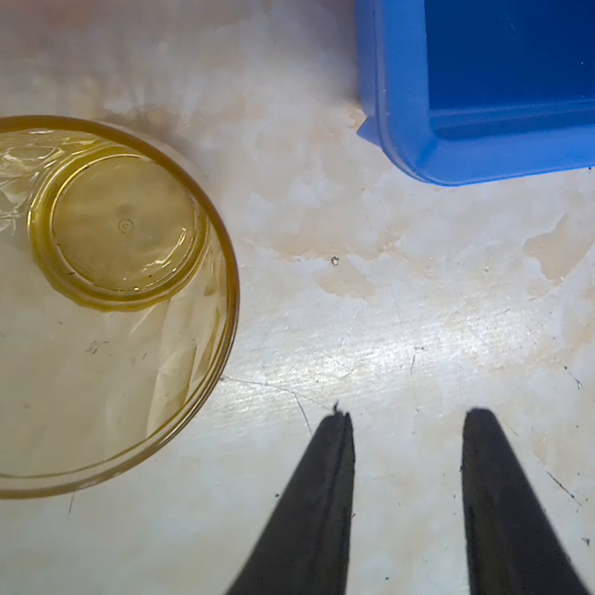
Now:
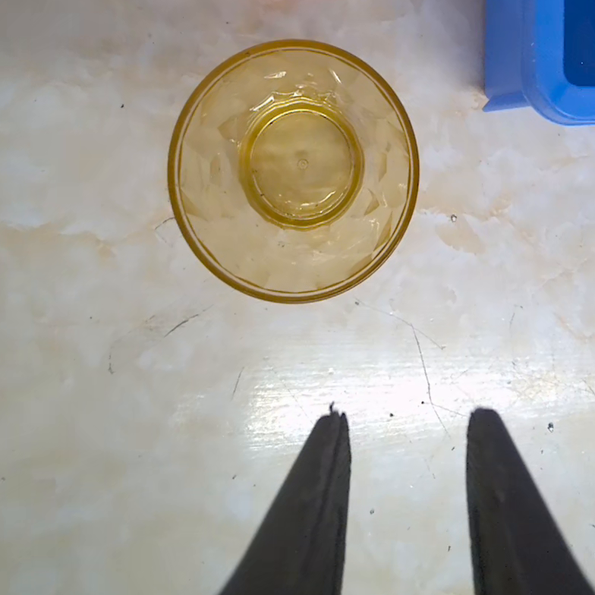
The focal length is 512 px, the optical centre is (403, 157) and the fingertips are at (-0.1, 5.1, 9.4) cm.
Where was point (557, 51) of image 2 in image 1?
[420, 92]
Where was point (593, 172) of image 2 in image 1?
[497, 186]
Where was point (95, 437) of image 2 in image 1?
out of view
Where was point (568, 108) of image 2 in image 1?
[439, 171]
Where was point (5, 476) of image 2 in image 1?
out of view
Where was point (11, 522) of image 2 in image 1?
out of view
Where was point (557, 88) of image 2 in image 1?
[423, 147]
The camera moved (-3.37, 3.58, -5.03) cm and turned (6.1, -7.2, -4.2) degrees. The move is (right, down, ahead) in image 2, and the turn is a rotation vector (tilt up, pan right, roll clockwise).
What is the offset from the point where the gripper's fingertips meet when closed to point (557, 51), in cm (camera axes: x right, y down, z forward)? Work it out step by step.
Same point in image 1: (420, 92)
Lens distortion: small
With the camera's turn undone = (420, 92) rotated by (-6.1, 7.2, 4.2) degrees = (487, 150)
Disparity in y = 150 - 51 = 99 px
Pixels from centre = 150 - 157 = -7 px
Depth = (focal length * move down - pixels from centre * move ahead) / disparity = (512 * 3.58 - (-7) * (-5.03)) / 99 = (1832.96 - 35.21) / 99 = 1797.75 / 99 = 18.2 cm
Right of the camera: about 5.4 cm
Down from the camera: about -3.5 cm
Offset = (right, down, depth) - fingertips = (5.4, -3.5, 18.2) - (-0.1, 5.1, 9.4) = (5.5, -8.6, 8.8) cm
Between the fingers? no
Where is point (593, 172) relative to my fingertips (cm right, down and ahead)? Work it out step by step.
Same point in image 1: (497, 186)
Lens distortion: small
With the camera's turn undone = (497, 186) rotated by (-6.1, 7.2, 4.2) degrees = (563, 253)
Disparity in y = 253 - 172 = 81 px
Pixels from centre = 253 - 157 = 96 px
Depth = (focal length * move down - pixels from centre * move ahead) / disparity = (512 * 3.58 - 96 * (-5.03)) / 81 = (1832.96 - (-482.88)) / 81 = 2315.84 / 81 = 28.6 cm
Right of the camera = (x - centre x) * depth / focal length = (593 - 403) * 28.6 / 512 = 10.6 cm
Down from the camera = (y - centre y) * depth / focal length = (172 - 157) * 28.6 / 512 = 0.8 cm
Offset = (right, down, depth) - fingertips = (10.6, 0.8, 28.6) - (-0.1, 5.1, 9.4) = (10.7, -4.3, 19.2) cm
Between the fingers? no
